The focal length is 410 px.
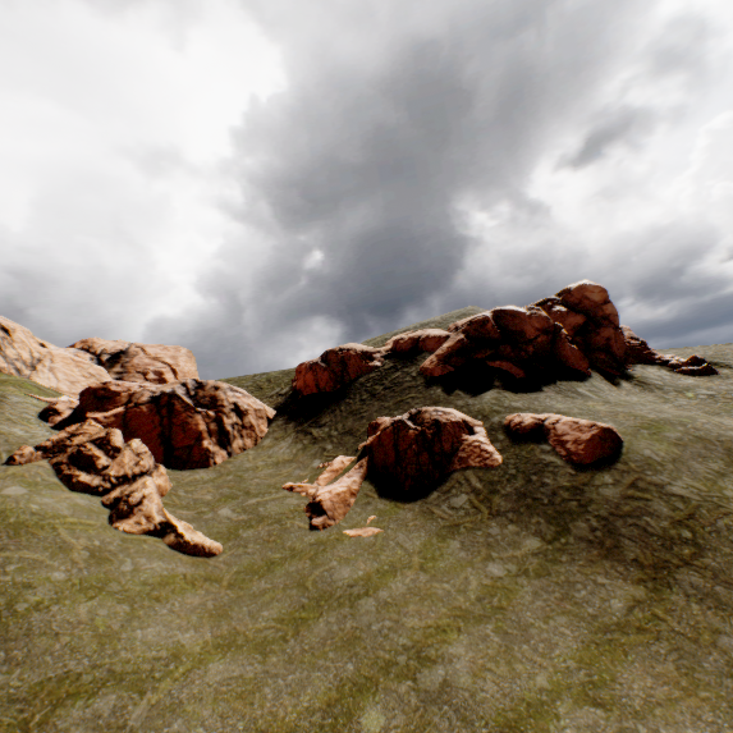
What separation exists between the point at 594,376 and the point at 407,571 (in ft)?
69.7

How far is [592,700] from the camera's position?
9977mm

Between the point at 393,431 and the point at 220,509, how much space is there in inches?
380

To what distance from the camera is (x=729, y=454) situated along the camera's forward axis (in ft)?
59.3

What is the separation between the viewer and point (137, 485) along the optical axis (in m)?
18.8

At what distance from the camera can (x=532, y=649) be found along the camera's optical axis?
37.7ft

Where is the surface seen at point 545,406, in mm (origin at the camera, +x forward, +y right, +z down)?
(23098, 10048, 2251)

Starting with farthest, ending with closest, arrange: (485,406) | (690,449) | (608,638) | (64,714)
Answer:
(485,406)
(690,449)
(608,638)
(64,714)

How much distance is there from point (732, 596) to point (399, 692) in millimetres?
10021

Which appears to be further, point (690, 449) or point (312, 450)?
point (312, 450)

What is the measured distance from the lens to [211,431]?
27.0 m

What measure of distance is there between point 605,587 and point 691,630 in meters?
2.21

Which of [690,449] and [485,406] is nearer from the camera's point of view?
[690,449]

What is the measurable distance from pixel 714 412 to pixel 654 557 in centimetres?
1603

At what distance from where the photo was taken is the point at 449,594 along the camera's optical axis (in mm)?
13771

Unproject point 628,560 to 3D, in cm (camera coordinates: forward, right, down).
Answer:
(1382, 875, 650)

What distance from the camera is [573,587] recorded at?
13.4 metres

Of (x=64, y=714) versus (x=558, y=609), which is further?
(x=558, y=609)

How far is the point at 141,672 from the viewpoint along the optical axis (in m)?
10.9

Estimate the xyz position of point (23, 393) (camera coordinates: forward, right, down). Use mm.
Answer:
(32001, -26966, 2149)

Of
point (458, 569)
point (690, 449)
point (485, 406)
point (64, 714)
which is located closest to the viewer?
point (64, 714)

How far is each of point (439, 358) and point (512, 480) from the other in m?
11.8

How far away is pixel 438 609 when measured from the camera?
13136mm
